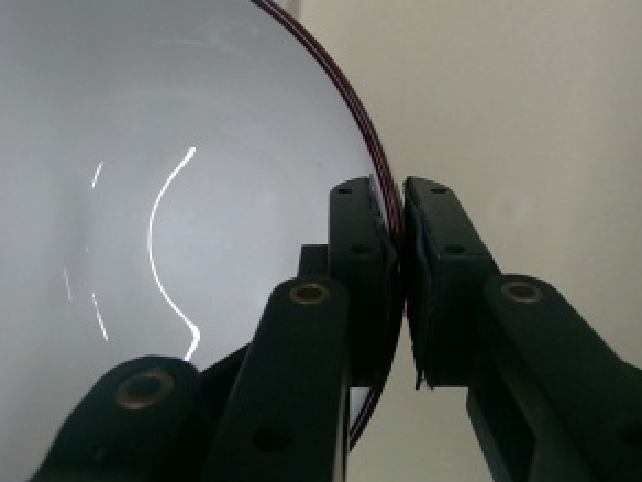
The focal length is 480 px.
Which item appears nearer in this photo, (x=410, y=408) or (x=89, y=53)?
(x=89, y=53)

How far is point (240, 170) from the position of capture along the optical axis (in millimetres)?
151

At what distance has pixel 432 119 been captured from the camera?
10.14 inches

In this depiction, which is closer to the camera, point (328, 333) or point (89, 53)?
point (328, 333)

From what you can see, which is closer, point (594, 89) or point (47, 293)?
point (47, 293)

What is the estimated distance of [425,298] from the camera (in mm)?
85

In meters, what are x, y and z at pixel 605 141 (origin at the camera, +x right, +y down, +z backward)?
(0.152, -0.053, -0.242)

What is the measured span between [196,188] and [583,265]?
0.680 feet

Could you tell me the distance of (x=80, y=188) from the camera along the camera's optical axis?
15.6 cm

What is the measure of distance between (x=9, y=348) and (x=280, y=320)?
129 millimetres

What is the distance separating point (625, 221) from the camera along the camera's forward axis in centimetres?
24.3

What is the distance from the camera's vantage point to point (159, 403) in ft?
0.192

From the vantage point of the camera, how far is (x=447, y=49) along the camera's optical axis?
9.98 inches

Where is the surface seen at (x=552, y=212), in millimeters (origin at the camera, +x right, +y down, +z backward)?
(127, -16, -250)

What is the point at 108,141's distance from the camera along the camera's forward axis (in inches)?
5.92

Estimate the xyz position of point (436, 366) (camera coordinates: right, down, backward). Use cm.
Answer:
(2.0, 2.2, -8.2)

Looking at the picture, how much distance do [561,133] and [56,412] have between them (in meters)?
0.258

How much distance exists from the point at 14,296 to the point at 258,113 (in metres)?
0.098

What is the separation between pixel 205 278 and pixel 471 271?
0.354ft

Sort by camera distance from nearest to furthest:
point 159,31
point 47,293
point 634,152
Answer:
1. point 159,31
2. point 47,293
3. point 634,152

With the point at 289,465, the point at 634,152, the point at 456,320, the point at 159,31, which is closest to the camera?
the point at 289,465

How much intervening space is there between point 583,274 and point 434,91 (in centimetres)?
12.9

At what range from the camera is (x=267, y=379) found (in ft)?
0.197
